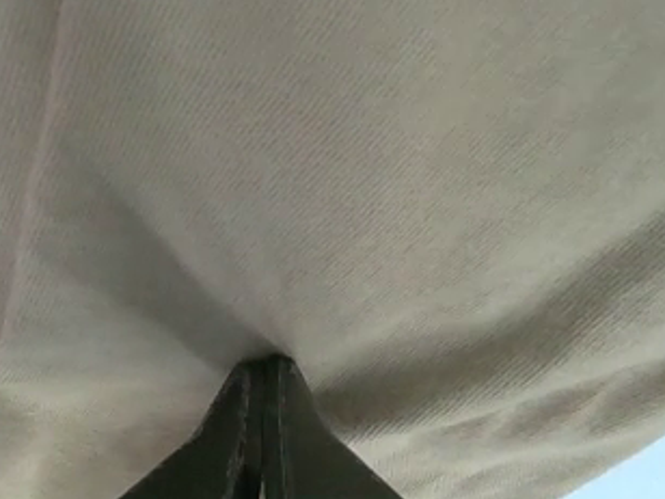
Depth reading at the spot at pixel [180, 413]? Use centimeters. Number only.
15
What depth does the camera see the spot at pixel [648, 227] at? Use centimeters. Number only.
12
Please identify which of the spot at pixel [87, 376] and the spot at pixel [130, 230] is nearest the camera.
spot at pixel [130, 230]
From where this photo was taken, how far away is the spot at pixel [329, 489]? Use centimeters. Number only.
9
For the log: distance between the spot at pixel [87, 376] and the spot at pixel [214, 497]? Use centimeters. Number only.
6
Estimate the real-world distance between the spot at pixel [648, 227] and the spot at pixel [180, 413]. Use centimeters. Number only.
8
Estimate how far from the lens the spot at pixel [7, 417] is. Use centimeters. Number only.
15
